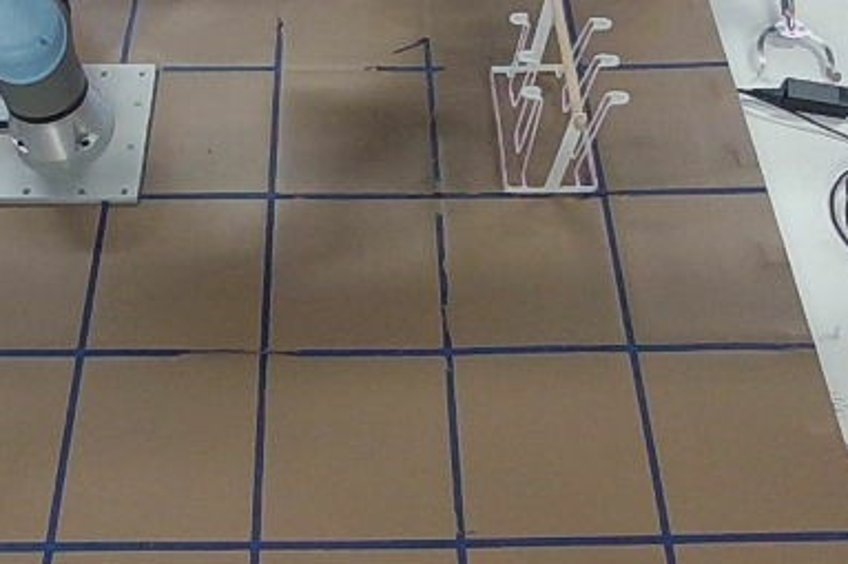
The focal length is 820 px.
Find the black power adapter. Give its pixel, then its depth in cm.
(826, 98), 133.9 cm
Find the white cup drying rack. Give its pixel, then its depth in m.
(570, 118), 1.027 m
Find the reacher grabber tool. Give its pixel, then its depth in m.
(789, 29), 1.412 m
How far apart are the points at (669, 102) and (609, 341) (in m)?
0.423
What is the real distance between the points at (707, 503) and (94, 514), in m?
0.722
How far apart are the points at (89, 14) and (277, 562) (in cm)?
92.7
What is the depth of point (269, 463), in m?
0.990
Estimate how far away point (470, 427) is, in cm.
101.0
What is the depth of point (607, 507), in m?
0.961
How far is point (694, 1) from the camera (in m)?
1.364
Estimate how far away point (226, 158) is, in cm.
121.6
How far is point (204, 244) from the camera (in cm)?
114.6
